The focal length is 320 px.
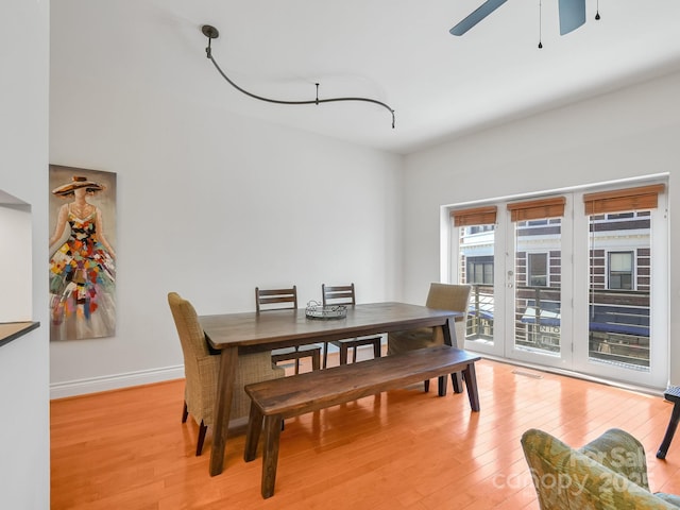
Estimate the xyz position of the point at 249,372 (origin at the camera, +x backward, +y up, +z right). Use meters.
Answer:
(-2.09, -0.77, -0.60)

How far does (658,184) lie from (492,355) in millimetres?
2454

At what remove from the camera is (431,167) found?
4664 millimetres

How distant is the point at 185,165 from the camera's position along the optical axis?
10.9 feet

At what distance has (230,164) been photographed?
357 centimetres

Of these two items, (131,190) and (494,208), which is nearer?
(131,190)

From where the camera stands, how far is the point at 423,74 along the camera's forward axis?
2793 millimetres

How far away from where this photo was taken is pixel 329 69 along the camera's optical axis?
2699mm

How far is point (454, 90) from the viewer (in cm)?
307

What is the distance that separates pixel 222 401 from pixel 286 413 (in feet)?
1.42

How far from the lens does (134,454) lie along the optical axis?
6.51 ft

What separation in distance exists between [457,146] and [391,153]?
0.99 meters

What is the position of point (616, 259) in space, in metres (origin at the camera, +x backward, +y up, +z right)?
(-3.19, -0.05, 2.77)

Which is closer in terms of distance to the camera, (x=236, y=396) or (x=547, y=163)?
(x=236, y=396)

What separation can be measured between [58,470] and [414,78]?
3.75 meters

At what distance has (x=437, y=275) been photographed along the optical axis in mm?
4562

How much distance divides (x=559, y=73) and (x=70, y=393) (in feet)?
16.7

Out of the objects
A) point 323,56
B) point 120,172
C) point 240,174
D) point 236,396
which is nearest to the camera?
point 236,396

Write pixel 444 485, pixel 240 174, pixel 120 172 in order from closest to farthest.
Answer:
pixel 444 485 < pixel 120 172 < pixel 240 174

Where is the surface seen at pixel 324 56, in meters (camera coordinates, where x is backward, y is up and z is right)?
(-2.53, 1.58, -0.12)

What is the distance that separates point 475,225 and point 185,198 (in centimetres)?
359

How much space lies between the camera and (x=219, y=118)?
3490mm

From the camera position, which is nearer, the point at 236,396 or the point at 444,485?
the point at 444,485
